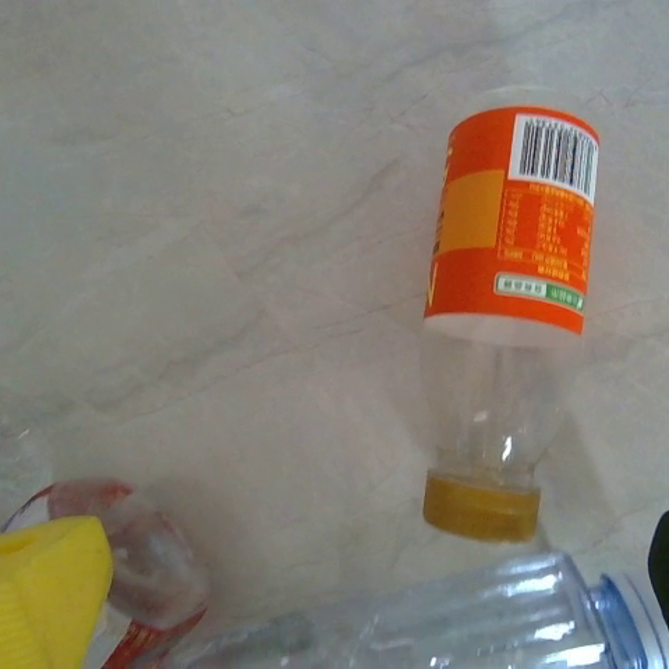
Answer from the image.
[request] Is the barcode neither left of the centre nor in the exact middle of the photo?
1: no
2: yes
[reply] 2: yes
[request] Suppose a fan blew on the barcode from the side that faces away from the centre of the picture. Which way would it get pushed, right or left?
1: left
2: right
[reply] 1: left
